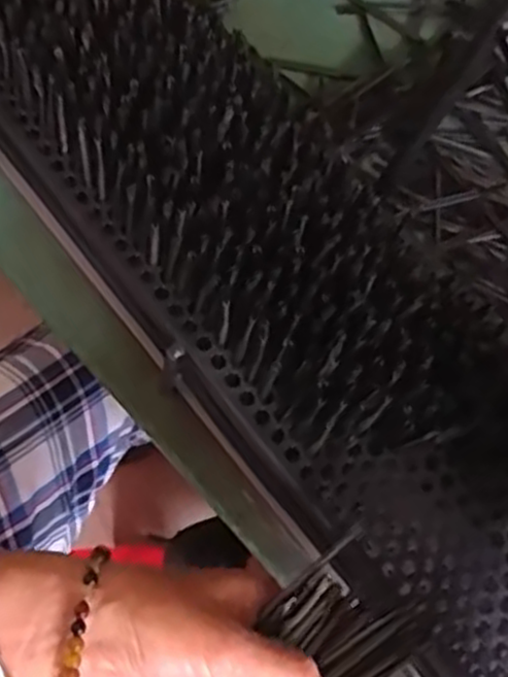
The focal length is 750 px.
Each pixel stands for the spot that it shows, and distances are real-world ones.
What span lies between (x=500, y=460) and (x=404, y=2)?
0.40 metres

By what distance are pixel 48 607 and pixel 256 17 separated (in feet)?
1.46

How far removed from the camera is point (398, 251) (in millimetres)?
371

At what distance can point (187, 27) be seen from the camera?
0.40 m

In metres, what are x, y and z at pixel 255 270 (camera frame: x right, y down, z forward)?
(0.000, -0.032, 0.356)

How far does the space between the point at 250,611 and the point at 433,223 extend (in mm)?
301

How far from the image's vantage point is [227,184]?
37.0 cm

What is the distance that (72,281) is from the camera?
1.582 feet

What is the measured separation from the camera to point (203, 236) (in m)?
0.36

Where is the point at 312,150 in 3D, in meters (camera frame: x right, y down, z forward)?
(0.030, -0.097, 0.385)

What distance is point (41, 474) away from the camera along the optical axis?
20.19 inches

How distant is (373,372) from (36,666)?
18.7 cm

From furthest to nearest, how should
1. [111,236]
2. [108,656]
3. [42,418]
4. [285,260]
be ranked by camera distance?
[42,418]
[111,236]
[285,260]
[108,656]

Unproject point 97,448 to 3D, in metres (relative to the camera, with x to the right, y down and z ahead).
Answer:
(-0.112, 0.078, 0.542)

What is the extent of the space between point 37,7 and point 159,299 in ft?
0.55

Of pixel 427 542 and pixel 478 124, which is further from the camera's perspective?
pixel 478 124

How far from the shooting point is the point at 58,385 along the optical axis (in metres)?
0.53

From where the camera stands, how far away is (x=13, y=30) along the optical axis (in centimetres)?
38.9

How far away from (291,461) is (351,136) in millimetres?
250

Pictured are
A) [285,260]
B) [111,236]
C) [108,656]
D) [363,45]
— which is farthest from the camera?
[363,45]

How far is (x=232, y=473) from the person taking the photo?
0.45m

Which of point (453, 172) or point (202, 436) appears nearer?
point (202, 436)

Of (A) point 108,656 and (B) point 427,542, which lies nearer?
(A) point 108,656
